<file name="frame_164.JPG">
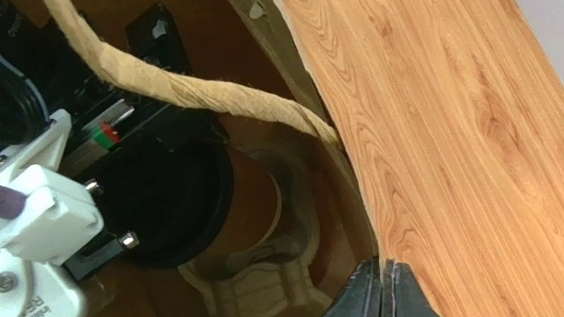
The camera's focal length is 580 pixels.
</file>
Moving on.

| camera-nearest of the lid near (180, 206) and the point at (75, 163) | The point at (75, 163). |
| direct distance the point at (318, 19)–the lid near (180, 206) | 14.8 inches. |
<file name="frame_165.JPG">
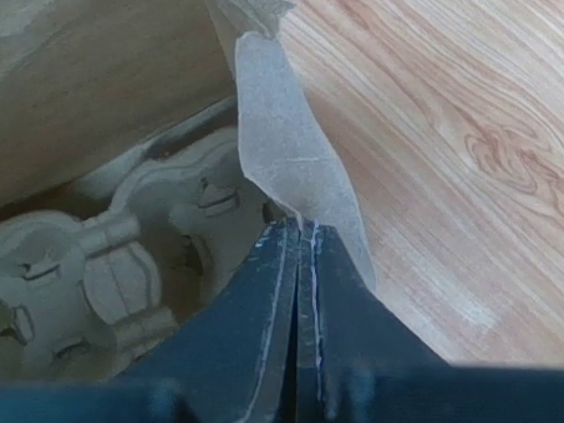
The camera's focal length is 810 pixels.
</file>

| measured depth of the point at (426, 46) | 16.8 inches. |
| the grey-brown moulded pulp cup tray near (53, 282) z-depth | 15.9 inches. |
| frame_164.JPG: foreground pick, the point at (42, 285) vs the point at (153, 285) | The point at (42, 285). |
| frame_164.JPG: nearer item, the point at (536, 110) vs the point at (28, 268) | The point at (28, 268). |
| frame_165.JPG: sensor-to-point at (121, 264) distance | 15.8 inches. |
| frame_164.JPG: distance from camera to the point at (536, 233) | 23.1 inches. |
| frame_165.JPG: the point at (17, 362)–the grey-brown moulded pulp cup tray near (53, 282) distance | 1.7 inches. |
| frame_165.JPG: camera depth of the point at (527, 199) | 16.8 inches. |
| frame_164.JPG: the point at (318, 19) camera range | 24.5 inches. |
